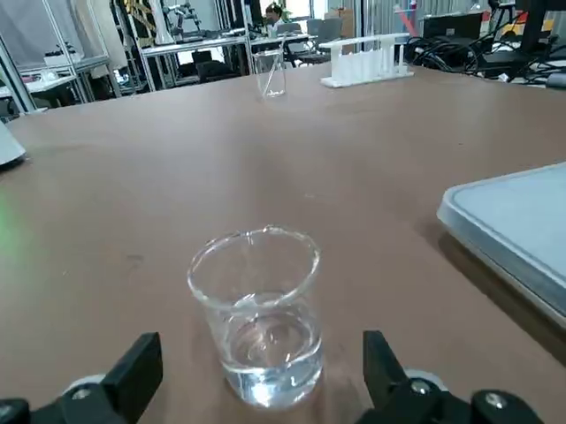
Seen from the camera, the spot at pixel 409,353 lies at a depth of 18.2 centimeters.
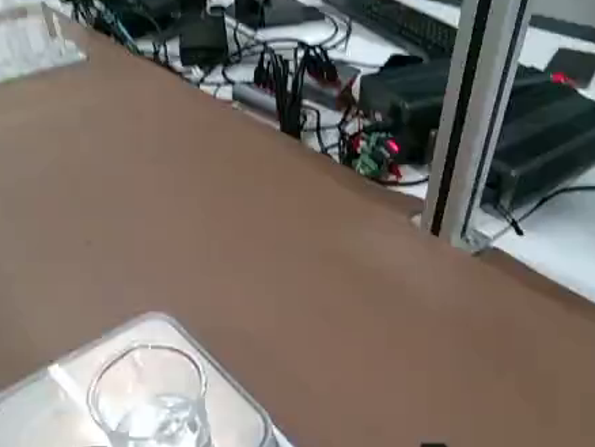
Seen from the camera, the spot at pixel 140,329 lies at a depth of 38.0 centimeters.
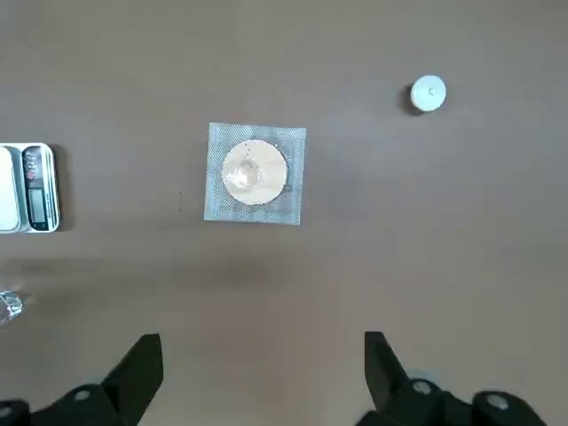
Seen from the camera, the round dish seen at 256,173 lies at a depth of 43.5 centimeters.
